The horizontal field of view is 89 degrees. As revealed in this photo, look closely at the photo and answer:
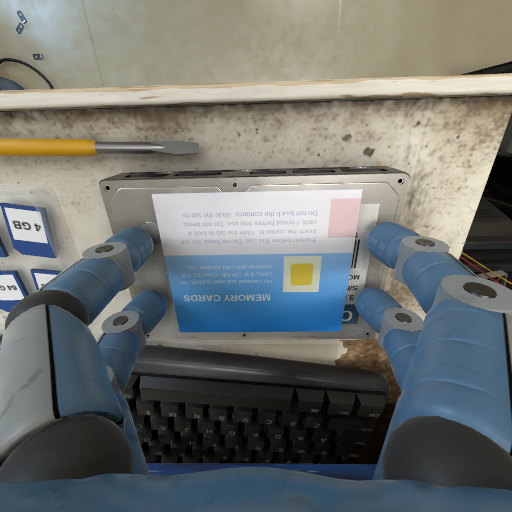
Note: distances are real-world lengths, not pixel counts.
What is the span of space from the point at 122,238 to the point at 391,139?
0.461 ft

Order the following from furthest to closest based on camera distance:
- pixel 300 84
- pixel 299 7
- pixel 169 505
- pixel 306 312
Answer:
pixel 299 7
pixel 306 312
pixel 300 84
pixel 169 505

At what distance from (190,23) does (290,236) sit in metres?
0.759

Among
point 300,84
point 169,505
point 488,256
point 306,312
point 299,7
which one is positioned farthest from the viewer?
point 299,7

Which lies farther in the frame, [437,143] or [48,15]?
[48,15]

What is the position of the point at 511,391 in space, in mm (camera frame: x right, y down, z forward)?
(44, 23, 44)

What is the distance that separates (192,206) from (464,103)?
14.2 cm

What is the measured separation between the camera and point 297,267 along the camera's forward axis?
13.8 cm

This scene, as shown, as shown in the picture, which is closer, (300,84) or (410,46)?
(300,84)

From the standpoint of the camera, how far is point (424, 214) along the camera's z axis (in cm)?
15.3

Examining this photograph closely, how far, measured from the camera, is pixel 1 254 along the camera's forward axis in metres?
0.162

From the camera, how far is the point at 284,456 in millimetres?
224

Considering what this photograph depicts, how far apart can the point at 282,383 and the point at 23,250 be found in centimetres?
19.6

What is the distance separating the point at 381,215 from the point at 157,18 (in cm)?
79.5

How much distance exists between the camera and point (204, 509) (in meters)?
0.027

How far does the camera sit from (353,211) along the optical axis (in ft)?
0.406

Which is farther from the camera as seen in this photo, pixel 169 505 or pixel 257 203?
pixel 257 203

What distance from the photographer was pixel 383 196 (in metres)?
0.123

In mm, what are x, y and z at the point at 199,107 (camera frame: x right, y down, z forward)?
(-28, -74, 130)

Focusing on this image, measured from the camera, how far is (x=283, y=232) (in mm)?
129

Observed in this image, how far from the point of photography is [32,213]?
15.0cm

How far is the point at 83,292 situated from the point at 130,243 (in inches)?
1.41

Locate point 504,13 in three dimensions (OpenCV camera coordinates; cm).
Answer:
(58.0, -56.6, 60.6)
